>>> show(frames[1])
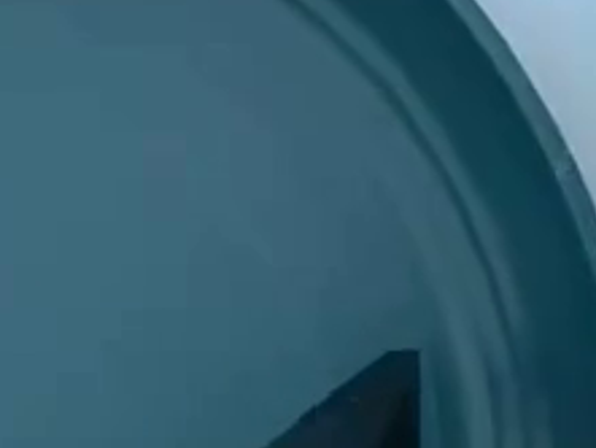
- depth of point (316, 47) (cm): 13.7
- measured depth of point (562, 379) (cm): 12.2
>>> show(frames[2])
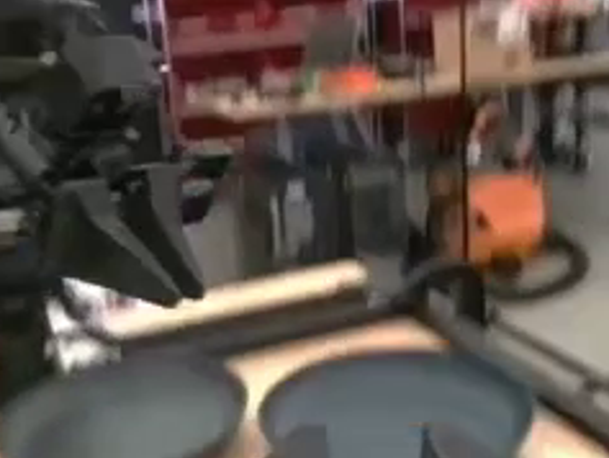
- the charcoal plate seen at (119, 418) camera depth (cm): 60.7
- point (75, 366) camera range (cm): 67.6
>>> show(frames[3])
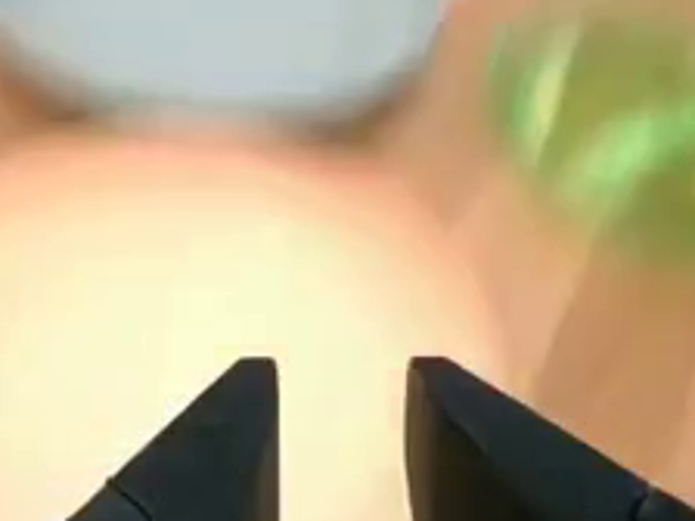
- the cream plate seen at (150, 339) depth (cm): 31.1
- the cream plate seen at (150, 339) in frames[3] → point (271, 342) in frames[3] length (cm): 3.8
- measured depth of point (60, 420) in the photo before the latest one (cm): 60.7
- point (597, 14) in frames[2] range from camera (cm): 337.5
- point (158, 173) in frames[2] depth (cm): 43.8
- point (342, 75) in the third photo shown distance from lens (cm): 38.0
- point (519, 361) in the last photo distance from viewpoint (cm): 33.1
